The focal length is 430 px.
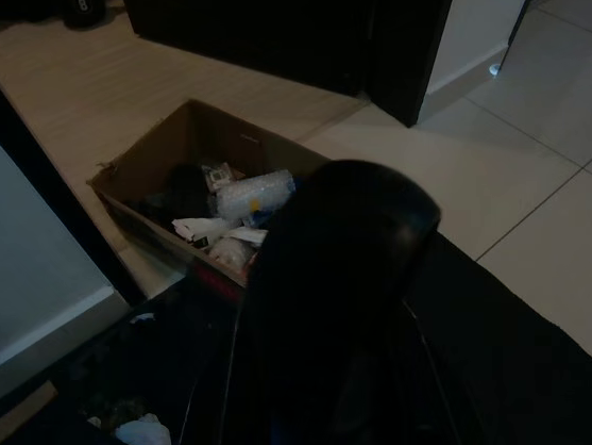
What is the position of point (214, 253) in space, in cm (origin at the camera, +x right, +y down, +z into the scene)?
(-15.3, 5.9, 79.2)

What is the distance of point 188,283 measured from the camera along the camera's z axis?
0.837 metres

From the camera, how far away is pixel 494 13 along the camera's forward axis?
1.003 m

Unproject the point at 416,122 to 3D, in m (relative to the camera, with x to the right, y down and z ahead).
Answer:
(0.299, -0.248, 1.091)

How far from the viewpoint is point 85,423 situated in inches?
26.66

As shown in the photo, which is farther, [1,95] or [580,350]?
[580,350]

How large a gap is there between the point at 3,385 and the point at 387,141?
0.933 m

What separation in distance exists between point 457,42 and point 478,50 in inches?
4.51

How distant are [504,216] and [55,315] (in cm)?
89.2

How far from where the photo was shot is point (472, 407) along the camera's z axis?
0.070 m

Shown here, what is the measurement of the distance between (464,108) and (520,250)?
0.428m

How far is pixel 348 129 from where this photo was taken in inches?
42.92

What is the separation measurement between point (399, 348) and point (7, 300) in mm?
713

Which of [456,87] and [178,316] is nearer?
[178,316]

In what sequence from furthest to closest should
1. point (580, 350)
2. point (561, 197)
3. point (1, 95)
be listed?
point (561, 197)
point (580, 350)
point (1, 95)

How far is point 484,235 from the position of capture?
90.1cm

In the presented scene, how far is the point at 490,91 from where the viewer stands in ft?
3.807

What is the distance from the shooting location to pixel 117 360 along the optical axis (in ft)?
2.471

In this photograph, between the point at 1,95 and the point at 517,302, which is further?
the point at 517,302

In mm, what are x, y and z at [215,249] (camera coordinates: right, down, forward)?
(-152, 51, 797)

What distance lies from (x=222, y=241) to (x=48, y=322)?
0.325 m

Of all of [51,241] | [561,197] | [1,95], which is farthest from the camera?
[561,197]

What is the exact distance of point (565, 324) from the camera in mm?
786
